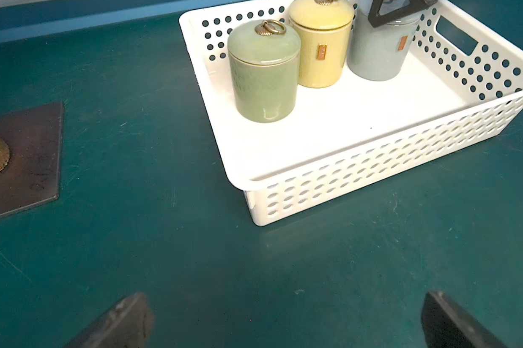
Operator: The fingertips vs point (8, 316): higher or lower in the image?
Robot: Higher
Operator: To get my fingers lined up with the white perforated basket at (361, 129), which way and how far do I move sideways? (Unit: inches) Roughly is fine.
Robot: 3 in right
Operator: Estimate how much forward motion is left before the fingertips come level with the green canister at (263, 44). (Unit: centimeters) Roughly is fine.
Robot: 23 cm
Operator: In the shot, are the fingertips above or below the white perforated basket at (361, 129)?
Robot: Below
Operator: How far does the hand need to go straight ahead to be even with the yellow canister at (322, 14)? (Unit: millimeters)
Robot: 285 mm
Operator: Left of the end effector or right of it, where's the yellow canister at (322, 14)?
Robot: Right
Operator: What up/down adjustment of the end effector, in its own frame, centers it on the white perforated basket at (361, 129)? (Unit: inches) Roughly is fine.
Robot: 2 in down
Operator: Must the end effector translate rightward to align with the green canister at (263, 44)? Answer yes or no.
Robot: No
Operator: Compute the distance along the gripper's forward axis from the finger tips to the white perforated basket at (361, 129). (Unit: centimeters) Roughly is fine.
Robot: 24 cm
